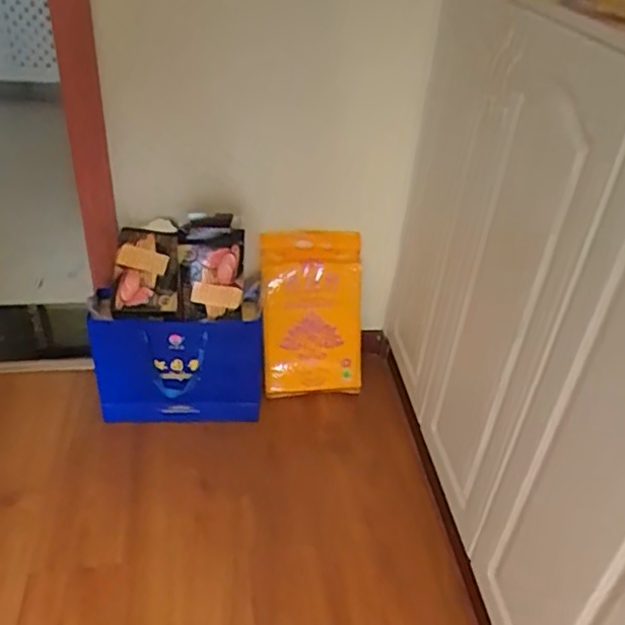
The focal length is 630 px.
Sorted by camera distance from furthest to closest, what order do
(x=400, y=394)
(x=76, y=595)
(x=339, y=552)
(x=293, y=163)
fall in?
(x=400, y=394) > (x=293, y=163) > (x=339, y=552) > (x=76, y=595)

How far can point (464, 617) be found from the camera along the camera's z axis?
1.107 metres

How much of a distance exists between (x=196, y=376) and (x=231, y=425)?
171 mm

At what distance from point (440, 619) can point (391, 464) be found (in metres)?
0.329

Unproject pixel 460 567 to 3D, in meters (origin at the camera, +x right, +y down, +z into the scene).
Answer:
(0.273, 0.473, 1.166)

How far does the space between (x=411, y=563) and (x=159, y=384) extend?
2.108 feet

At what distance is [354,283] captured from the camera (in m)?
1.485

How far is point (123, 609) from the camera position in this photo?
112.3cm

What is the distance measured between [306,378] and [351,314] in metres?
0.193

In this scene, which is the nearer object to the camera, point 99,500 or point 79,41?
point 79,41

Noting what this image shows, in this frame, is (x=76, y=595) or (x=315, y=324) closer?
(x=76, y=595)

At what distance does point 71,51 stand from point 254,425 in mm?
867

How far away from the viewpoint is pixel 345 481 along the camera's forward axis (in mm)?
1364

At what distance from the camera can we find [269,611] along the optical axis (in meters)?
1.144

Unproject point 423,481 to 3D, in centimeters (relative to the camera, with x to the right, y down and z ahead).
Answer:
(23.3, 35.4, 131.8)

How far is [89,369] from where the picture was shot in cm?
153.4

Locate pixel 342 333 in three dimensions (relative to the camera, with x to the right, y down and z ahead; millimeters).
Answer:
(72, 50, 1520)

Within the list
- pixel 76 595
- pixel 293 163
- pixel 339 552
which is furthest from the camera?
pixel 293 163

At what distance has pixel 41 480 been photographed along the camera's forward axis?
52.60 inches

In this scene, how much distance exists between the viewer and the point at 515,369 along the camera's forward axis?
1.420 metres

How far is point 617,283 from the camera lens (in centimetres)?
95.5

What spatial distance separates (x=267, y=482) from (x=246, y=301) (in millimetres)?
393

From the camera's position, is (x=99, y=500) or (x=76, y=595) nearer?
(x=76, y=595)
